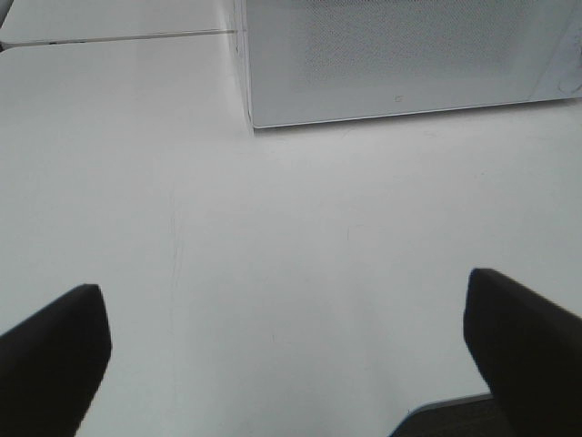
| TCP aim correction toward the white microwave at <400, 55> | Right: 12.4 cm / up: 4.5 cm. |
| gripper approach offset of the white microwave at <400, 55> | 39.9 cm. |
